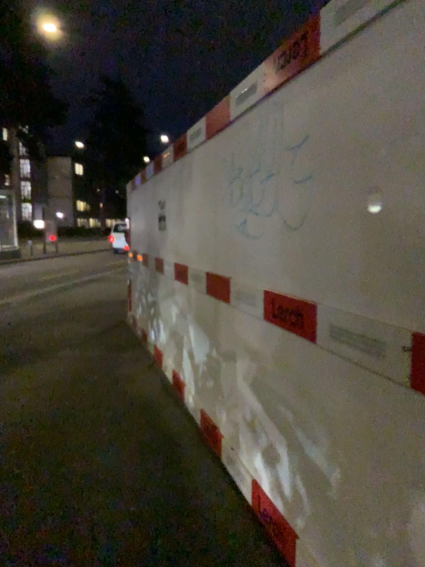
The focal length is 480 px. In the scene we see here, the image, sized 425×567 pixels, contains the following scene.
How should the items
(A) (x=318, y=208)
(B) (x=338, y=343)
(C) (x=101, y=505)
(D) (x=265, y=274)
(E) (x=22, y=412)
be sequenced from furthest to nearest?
(E) (x=22, y=412), (C) (x=101, y=505), (D) (x=265, y=274), (A) (x=318, y=208), (B) (x=338, y=343)

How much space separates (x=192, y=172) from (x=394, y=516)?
106 inches

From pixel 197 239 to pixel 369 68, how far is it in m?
2.16

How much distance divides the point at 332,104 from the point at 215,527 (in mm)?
1923

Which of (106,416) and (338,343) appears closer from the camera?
(338,343)

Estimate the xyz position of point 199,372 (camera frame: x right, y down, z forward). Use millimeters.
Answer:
(-91, 694, 3477)

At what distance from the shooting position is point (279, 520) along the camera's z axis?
2.10 metres

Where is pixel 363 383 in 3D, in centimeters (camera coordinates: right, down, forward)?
(47, 33, 147)

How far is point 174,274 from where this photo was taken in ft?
13.6

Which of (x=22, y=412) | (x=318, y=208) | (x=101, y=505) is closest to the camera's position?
(x=318, y=208)

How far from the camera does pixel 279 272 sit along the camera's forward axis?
209cm

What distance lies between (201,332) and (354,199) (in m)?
2.08

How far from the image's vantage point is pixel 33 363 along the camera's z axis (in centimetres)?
498

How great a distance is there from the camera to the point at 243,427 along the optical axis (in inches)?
101

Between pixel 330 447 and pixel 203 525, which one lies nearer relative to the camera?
pixel 330 447

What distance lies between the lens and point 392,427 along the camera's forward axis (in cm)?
134

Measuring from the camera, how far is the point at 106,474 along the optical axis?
272 cm

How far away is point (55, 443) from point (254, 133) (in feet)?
7.58

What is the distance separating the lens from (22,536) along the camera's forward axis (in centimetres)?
219

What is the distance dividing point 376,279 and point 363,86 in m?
0.57

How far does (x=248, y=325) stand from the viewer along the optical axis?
8.12 feet

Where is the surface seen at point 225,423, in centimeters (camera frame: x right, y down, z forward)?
(9, 88, 288)

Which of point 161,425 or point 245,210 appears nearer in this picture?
point 245,210
